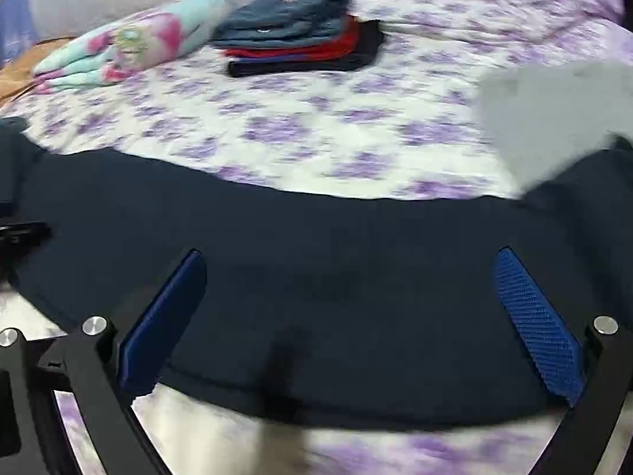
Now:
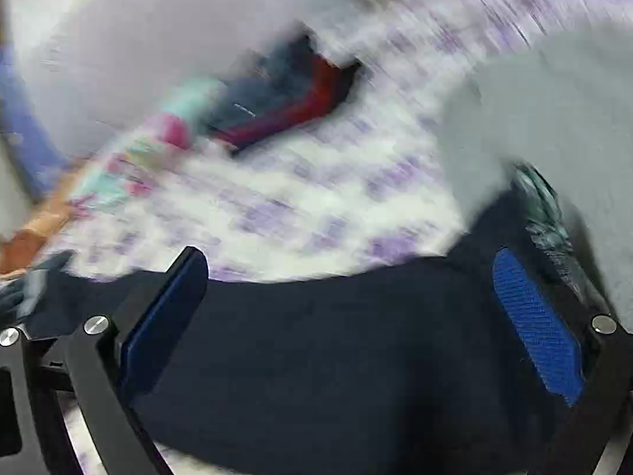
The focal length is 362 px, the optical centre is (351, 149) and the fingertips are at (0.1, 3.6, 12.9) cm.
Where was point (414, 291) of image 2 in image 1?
[485, 228]
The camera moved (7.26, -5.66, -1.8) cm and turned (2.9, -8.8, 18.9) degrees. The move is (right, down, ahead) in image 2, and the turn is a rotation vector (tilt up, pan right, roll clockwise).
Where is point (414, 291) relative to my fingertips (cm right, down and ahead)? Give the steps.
In image 1: (485, 228)
Lens distortion: small
Without the rotation = (485, 228) rotated by (-2.9, 8.8, -18.9) degrees = (577, 192)
Shift in x = 577 - 414 = 163 px
Pixels from centre = 577 - 351 = 226 px
Depth = (focal length × move right - pixels from centre × move ahead) / shift = (362 × 7.26 - 226 × (-1.8)) / 163 = (2628.12 - (-406.8)) / 163 = 3034.92 / 163 = 18.6 cm
Right of the camera ≈ 3.5 cm
Down from the camera ≈ 7.8 cm
Offset = (right, down, depth) - fingertips = (3.5, 7.8, 18.6) - (0.1, 3.6, 12.9) = (3.4, 4.2, 5.7) cm
If I closed now, would that point be between the fingertips? no
